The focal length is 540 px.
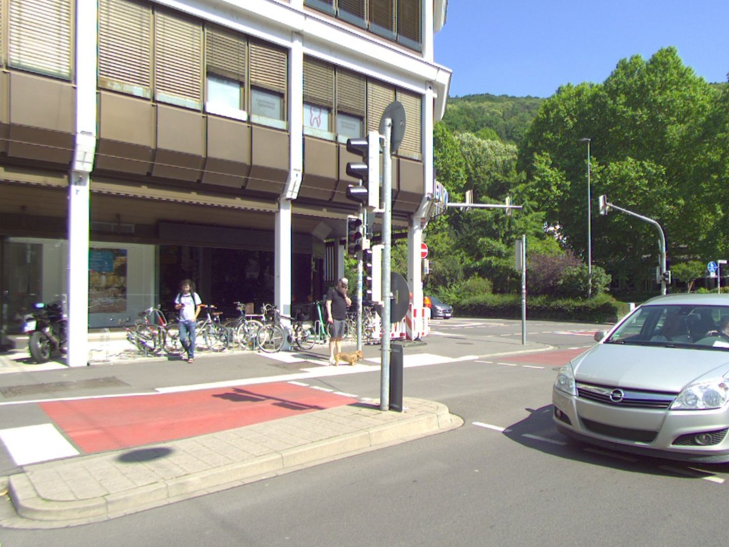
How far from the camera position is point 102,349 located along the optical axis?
13.2 metres

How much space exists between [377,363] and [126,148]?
6.68 metres

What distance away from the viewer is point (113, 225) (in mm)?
13888

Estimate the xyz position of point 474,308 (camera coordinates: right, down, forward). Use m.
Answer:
(7.89, 2.36, 38.15)

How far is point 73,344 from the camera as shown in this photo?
10.7 meters

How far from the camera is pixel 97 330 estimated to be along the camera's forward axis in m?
13.3

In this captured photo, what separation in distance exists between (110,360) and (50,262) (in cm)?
464

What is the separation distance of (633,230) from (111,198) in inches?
3137

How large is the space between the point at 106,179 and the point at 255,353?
488 cm

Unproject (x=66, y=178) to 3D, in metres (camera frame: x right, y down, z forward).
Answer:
(-5.81, -1.79, 10.74)

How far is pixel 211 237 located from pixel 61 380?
6.68 m

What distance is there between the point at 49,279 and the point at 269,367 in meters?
7.22

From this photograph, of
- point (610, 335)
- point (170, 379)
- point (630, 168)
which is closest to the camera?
point (610, 335)

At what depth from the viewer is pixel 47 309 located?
1224 centimetres

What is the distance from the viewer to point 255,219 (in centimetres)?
1612

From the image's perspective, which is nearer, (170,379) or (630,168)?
(170,379)

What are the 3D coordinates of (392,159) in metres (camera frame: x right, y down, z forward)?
(0.34, -1.30, 6.40)

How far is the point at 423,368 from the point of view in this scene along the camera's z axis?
11.0m

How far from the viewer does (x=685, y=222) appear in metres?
66.1

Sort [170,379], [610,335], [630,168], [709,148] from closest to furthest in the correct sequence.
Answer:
[610,335]
[170,379]
[709,148]
[630,168]

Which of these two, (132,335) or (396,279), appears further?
(132,335)

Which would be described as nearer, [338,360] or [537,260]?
[338,360]

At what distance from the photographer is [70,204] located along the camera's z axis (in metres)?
10.7
